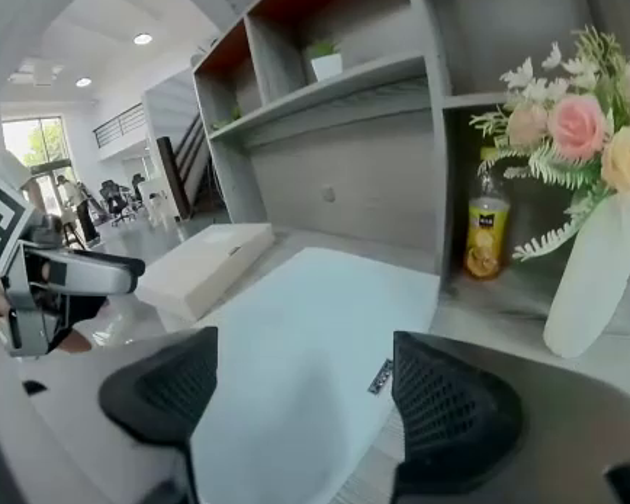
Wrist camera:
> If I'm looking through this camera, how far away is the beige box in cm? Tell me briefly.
It's 43.9 centimetres away.
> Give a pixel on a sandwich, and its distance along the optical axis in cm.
This image doesn't seem to have a sandwich in it.
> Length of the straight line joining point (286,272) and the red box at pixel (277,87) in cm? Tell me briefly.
No red box in view, so I can't say.
